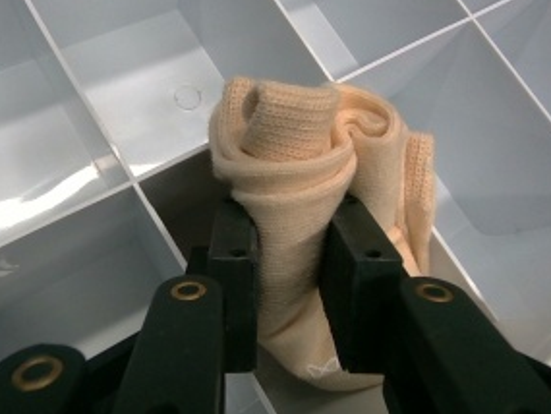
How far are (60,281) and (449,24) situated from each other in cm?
15.8

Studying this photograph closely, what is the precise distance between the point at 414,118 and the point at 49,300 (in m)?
0.16

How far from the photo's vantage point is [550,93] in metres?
0.19

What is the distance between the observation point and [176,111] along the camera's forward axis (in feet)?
0.53

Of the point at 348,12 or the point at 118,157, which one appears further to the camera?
the point at 348,12

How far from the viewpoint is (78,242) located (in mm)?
108

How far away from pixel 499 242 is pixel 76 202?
159mm

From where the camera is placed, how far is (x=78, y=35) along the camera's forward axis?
153 mm

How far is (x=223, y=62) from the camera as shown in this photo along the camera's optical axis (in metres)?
0.16

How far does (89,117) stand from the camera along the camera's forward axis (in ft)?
0.34

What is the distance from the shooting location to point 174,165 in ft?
0.32

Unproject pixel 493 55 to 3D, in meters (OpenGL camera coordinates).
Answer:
(0.072, 0.050, -0.143)

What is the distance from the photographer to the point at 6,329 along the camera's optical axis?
0.404ft

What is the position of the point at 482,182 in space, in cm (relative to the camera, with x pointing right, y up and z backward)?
(8.1, 1.0, -17.1)

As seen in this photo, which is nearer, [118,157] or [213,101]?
[118,157]

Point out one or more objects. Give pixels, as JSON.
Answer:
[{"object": "sock", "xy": [306, 202]}]

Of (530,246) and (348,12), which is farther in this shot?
(348,12)

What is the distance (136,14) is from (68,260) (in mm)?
103
